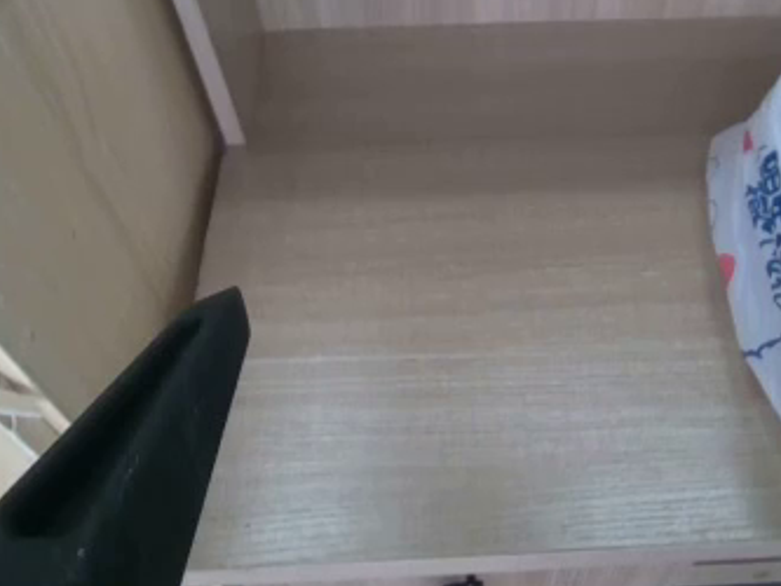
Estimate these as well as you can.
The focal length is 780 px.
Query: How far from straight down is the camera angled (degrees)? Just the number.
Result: 37
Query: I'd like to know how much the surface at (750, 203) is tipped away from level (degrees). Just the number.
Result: 74
